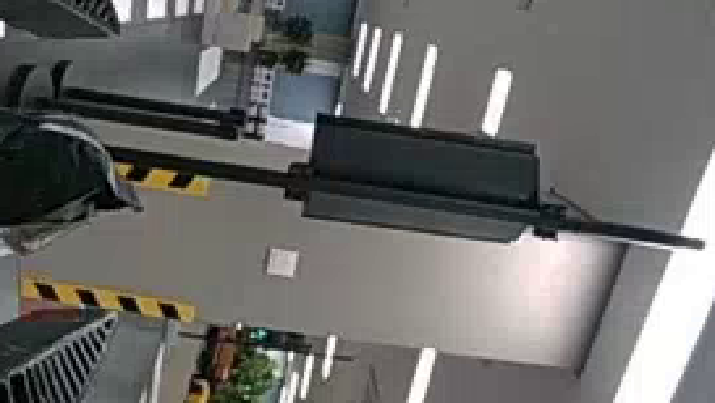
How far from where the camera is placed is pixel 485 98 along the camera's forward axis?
4633 mm

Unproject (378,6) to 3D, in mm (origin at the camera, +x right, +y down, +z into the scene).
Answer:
(303, -2931, 8391)

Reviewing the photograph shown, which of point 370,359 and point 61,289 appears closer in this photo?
point 61,289

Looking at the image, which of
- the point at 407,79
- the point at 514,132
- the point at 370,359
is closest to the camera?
the point at 514,132

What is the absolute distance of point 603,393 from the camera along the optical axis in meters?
2.67

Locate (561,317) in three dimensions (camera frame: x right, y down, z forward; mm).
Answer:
(931, 532, 2705)

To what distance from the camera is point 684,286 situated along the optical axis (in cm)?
229.2

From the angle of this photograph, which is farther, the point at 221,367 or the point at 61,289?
the point at 221,367

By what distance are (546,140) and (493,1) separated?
1.75m

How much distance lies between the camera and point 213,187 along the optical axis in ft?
7.56

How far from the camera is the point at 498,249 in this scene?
256.2cm

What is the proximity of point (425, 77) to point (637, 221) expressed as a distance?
3.98 meters

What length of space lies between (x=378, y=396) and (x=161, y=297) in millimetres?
3328

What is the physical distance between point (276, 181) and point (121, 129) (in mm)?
1088

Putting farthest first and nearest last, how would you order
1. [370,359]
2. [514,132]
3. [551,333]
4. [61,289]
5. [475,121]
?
[370,359] > [475,121] > [514,132] > [551,333] > [61,289]

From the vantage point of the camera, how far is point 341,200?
5.456ft

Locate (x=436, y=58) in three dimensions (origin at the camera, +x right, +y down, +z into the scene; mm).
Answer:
(844, -1561, 6179)

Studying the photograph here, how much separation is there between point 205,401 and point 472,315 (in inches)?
220.23

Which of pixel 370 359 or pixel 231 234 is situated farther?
pixel 370 359

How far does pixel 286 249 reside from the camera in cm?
243.0

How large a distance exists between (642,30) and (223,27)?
4.16m

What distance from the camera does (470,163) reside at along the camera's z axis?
1764mm

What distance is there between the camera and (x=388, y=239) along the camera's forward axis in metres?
2.48
